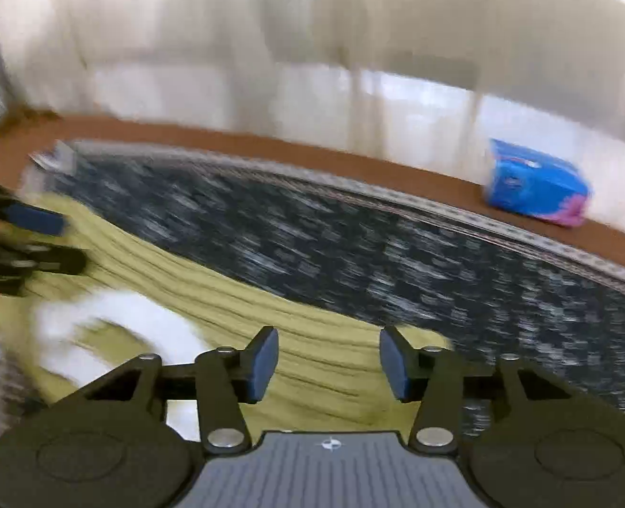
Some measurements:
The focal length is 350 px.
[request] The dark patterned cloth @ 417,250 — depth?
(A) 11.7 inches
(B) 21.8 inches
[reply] A
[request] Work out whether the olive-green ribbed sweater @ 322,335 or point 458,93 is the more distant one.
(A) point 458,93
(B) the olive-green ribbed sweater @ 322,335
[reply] A
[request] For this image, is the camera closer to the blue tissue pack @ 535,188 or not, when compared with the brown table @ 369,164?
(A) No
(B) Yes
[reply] B
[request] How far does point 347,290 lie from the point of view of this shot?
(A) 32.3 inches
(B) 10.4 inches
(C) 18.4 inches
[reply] B
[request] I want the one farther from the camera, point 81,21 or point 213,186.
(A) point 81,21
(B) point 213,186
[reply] A
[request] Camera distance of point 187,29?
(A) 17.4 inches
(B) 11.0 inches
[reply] A
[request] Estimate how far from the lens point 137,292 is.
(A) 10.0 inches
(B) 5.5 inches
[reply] A
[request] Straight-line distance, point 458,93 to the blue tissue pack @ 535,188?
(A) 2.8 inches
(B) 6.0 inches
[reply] B
